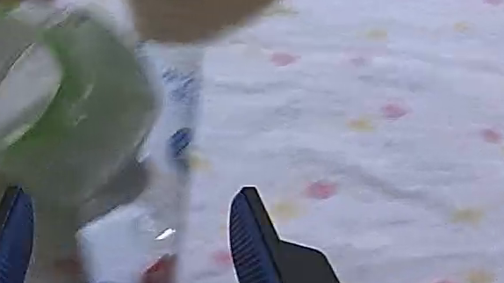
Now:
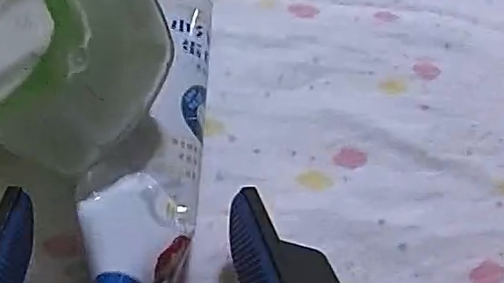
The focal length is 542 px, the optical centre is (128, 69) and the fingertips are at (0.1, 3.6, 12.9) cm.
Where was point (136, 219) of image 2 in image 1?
[128, 242]
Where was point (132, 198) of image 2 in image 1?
[124, 225]
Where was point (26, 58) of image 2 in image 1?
[37, 103]
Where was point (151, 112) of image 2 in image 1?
[140, 154]
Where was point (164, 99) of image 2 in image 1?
[154, 142]
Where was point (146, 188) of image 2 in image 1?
[136, 217]
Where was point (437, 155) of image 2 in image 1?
[403, 186]
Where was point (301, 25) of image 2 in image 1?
[282, 72]
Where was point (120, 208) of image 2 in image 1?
[114, 233]
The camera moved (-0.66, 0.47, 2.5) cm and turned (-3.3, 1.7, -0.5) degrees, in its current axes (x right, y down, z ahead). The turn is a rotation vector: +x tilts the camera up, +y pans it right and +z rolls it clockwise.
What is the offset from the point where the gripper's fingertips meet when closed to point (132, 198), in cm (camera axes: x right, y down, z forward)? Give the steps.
In image 1: (124, 225)
Lens distortion: small
Without the rotation = (124, 225) rotated by (3.3, -1.7, 0.5) degrees = (107, 192)
Shift in x = 107 − 132 = -25 px
Pixels from centre = 107 − 128 = -21 px
Depth = (focal length × move right − pixels from centre × move ahead) ÷ shift = (542 × (-0.66) − (-21) × 2.5) ÷ (-25) = (-357.72 − (-52.5)) ÷ (-25) = -305.22 ÷ (-25) = 12.2 cm
Right of the camera = (x − centre x) × depth ÷ focal length = (132 − 128) × 12.2 ÷ 542 = 0.1 cm
Down from the camera = (y − centre y) × depth ÷ focal length = (198 − 69) × 12.2 ÷ 542 = 2.9 cm
From the fingertips = (right, down, depth) − fingertips = (0.1, 2.9, 12.2) − (0.1, 3.6, 12.9) = (0.0, -0.7, -0.7) cm
If I closed now, would that point be between the fingertips? yes
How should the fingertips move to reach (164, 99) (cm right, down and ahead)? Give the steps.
In image 1: (154, 142)
Lens distortion: small
Without the rotation = (154, 142) rotated by (3.3, -1.7, 0.5) degrees = (137, 111)
Shift in x = 137 − 164 = -27 px
Pixels from centre = 137 − 128 = 9 px
Depth = (focal length × move right − pixels from centre × move ahead) ÷ shift = (542 × (-0.66) − 9 × 2.5) ÷ (-27) = (-357.72 − 22.5) ÷ (-27) = -380.22 ÷ (-27) = 14.1 cm
Right of the camera = (x − centre x) × depth ÷ focal length = (164 − 128) × 14.1 ÷ 542 = 0.9 cm
Down from the camera = (y − centre y) × depth ÷ focal length = (99 − 69) × 14.1 ÷ 542 = 0.8 cm
From the fingertips = (right, down, depth) − fingertips = (0.9, 0.8, 14.1) − (0.1, 3.6, 12.9) = (0.8, -2.8, 1.2) cm
If I closed now, would that point be between the fingertips? no
